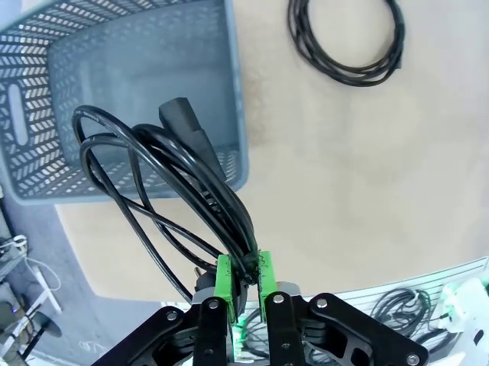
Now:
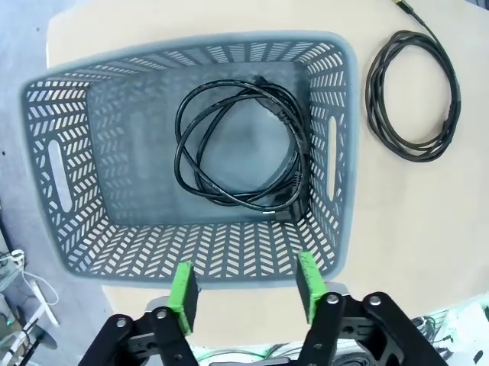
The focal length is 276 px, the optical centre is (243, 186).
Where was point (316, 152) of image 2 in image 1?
hidden
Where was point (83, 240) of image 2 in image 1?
[36, 173]
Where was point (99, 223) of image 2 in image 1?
[55, 162]
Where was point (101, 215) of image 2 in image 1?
[57, 156]
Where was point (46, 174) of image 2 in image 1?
[4, 109]
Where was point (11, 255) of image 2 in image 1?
[14, 240]
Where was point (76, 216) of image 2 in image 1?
[31, 150]
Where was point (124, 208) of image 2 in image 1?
[77, 150]
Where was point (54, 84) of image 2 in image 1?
[16, 39]
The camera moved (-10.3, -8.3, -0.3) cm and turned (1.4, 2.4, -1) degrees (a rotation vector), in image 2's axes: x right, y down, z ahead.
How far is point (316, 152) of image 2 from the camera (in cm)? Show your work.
Match in image 1: hidden, so can't triangulate
Estimated depth ≈ 30.1 cm
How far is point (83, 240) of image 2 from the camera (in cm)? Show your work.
Match in image 1: (36, 173)
Lens distortion: too large to triangulate
Estimated depth ≈ 30.0 cm
